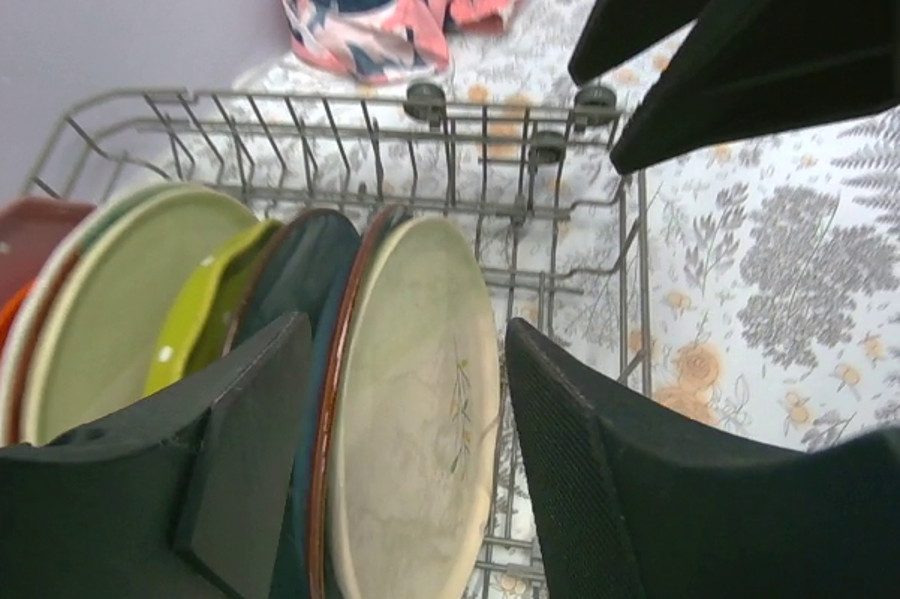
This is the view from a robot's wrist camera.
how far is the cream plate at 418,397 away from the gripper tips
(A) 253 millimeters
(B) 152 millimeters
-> (B)
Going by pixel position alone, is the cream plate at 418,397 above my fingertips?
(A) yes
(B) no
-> (B)
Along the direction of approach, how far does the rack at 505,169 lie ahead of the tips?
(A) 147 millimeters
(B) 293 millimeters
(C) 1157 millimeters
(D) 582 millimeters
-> (B)
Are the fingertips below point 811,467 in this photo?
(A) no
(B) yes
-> (A)
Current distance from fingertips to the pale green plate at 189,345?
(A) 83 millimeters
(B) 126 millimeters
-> (B)
